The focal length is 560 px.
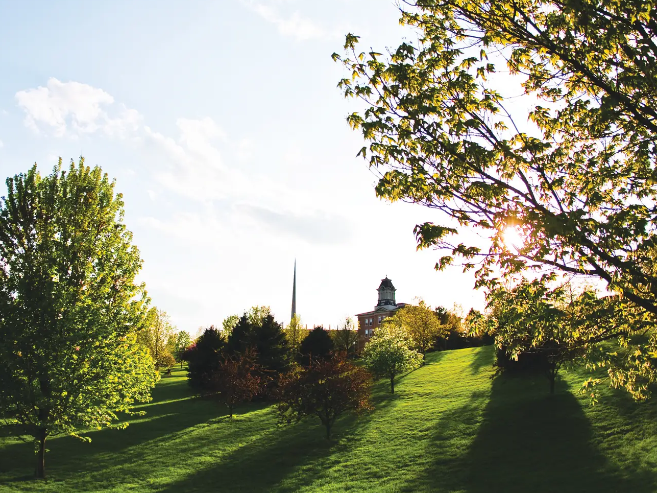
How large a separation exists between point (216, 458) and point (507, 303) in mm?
24013

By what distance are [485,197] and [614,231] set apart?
2441mm

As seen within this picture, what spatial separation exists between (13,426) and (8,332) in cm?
573

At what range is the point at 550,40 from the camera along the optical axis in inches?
437

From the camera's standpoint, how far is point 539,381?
38585 mm

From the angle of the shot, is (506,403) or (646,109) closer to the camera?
(646,109)

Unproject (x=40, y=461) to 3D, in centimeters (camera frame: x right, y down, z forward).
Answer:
(-1452, 1081, 2675)

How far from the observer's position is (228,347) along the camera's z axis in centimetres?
5323

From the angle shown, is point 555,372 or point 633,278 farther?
point 555,372

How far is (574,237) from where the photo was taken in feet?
33.3

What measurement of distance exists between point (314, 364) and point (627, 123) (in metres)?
25.9

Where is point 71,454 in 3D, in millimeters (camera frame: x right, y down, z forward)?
(-15192, 12287, 31452)

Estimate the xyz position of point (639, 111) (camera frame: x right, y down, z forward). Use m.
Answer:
(5.70, -2.46, 10.94)

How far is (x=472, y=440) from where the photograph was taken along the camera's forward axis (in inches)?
1155

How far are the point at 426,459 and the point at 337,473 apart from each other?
442 cm

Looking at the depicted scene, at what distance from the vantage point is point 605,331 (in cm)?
1216

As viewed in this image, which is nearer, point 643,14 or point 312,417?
point 643,14

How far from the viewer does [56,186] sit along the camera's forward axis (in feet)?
88.6

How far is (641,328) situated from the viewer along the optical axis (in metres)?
12.1

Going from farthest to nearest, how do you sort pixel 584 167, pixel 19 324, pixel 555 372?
1. pixel 555 372
2. pixel 19 324
3. pixel 584 167

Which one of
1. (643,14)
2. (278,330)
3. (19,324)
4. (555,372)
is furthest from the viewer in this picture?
(278,330)

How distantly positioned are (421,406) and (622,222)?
29.3 meters

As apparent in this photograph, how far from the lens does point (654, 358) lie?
497 inches
